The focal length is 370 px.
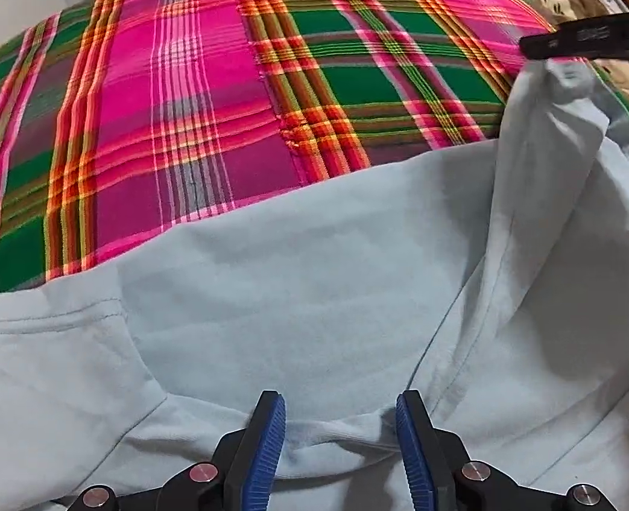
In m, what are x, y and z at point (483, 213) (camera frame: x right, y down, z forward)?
(0.078, -0.021, 0.162)

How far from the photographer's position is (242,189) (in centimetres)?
16.3

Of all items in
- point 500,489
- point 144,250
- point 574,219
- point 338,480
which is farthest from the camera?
point 574,219

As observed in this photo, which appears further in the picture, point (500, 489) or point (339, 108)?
point (339, 108)

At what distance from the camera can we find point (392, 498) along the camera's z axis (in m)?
0.11

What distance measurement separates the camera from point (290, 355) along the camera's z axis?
0.414 feet

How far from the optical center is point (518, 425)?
120 mm

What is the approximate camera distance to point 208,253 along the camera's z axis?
0.14 m

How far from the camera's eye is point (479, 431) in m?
0.12

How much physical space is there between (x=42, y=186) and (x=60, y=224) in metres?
0.03

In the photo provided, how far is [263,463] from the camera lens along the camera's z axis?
84 mm

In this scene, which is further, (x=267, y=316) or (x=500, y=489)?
(x=267, y=316)

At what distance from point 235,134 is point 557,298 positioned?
6.84 inches

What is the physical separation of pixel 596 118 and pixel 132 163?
286mm

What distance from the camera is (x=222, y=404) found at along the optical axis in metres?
0.12

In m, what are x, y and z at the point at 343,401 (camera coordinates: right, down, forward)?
(0.010, 0.050, 0.122)

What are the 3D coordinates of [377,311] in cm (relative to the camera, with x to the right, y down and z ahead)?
(2.3, 2.0, 13.6)

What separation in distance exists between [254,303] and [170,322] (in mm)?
32

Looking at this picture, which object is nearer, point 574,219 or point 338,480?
point 338,480

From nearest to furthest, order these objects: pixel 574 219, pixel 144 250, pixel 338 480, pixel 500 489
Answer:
pixel 500 489 < pixel 338 480 < pixel 144 250 < pixel 574 219

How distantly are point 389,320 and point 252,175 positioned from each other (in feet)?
0.29

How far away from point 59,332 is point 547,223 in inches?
8.85

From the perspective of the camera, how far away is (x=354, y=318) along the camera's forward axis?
13.3cm
